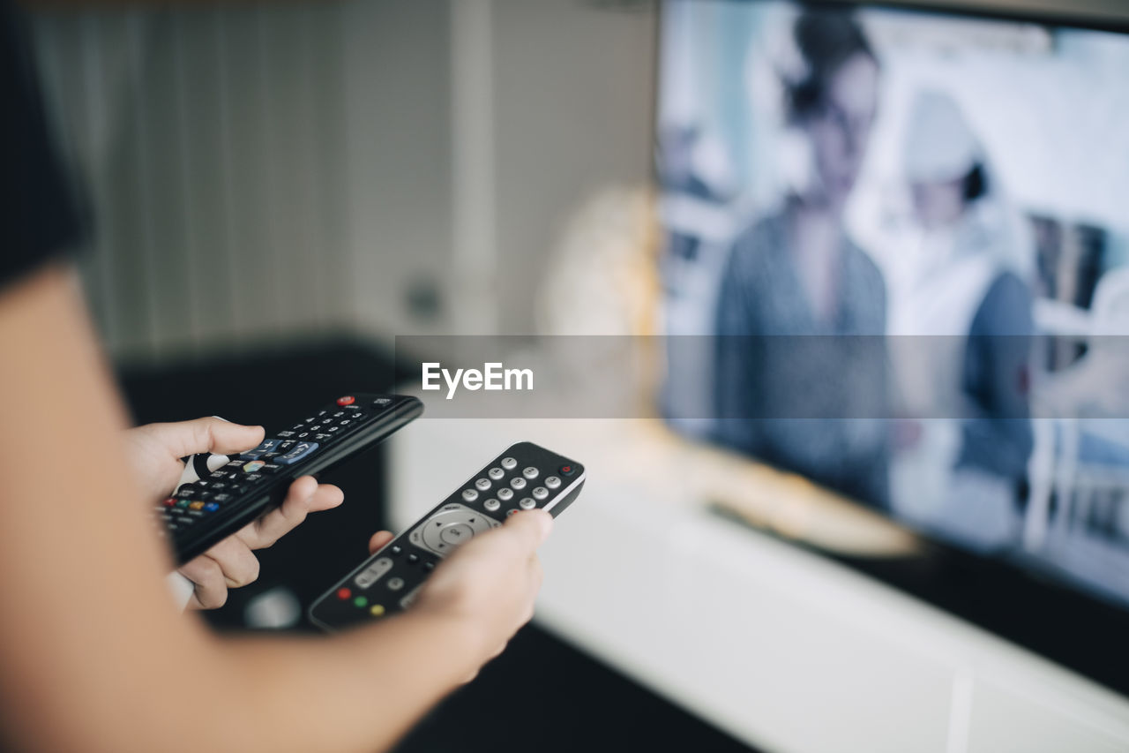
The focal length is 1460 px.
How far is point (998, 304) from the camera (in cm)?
102.9
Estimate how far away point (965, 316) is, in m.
1.05
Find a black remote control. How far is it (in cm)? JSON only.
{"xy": [447, 532], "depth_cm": 74.2}
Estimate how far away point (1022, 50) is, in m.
0.99
